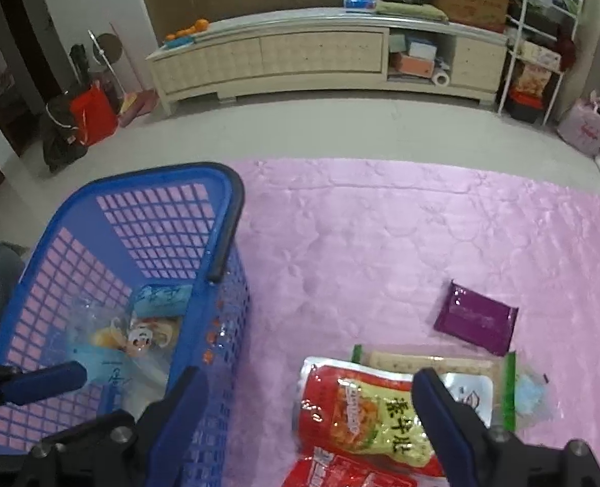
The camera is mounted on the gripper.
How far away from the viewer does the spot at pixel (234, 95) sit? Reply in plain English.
Judging by eye, the spot at pixel (234, 95) is 1.33 meters from the camera.

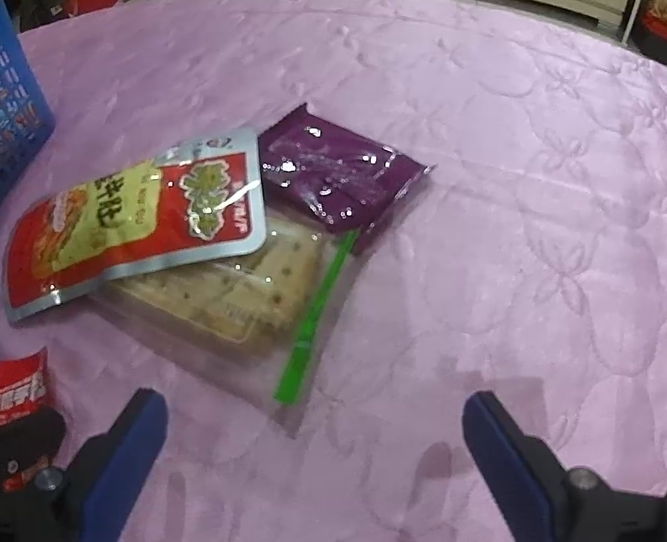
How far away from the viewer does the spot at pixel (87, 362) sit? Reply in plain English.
Judging by eye, the spot at pixel (87, 362) is 0.14 meters from the camera.

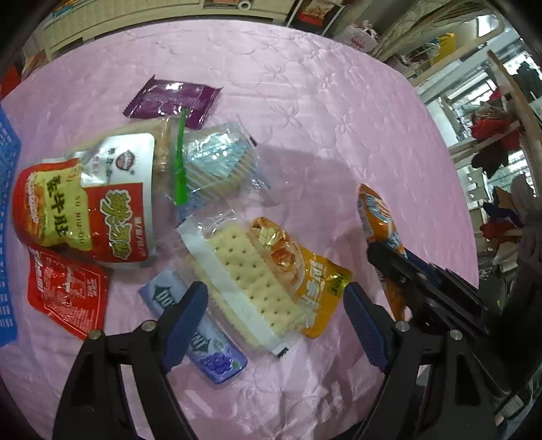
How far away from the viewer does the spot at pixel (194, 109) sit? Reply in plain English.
Judging by eye, the spot at pixel (194, 109) is 0.13 meters from the camera.

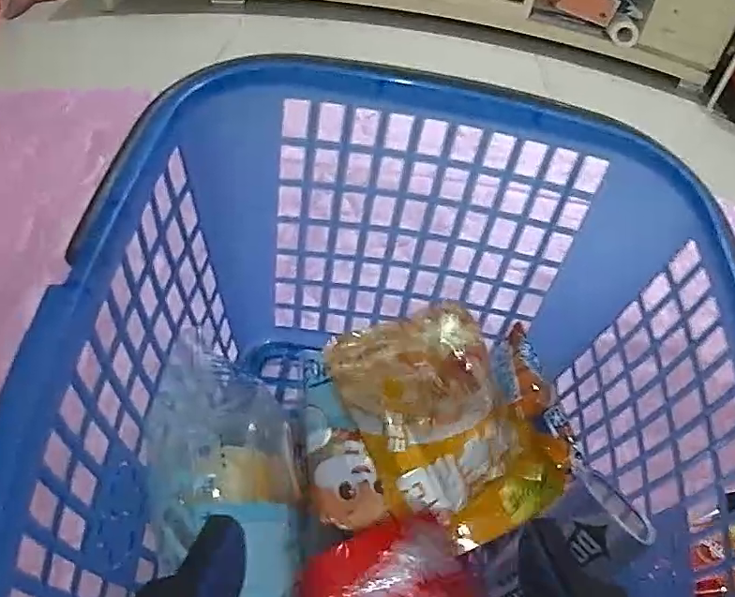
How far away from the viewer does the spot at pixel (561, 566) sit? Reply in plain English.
Judging by eye, the spot at pixel (561, 566) is 0.09 meters from the camera.

